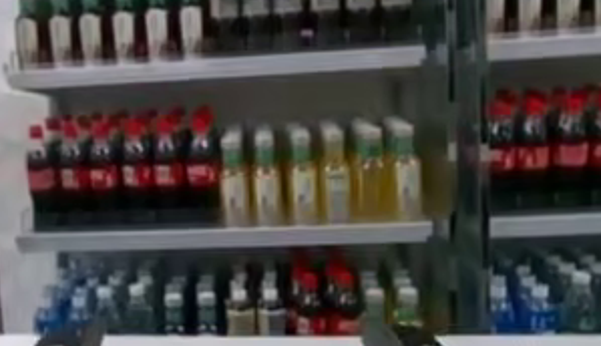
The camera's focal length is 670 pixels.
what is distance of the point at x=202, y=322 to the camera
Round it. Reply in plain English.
I'd estimate 5 feet.
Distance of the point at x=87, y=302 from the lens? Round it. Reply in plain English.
It's roughly 5 feet from the lens.
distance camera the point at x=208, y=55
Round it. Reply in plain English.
Estimated at 5 feet.
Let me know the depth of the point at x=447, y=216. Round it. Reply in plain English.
I'd say 5 feet.
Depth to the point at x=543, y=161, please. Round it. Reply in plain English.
Somewhere near 5 feet.
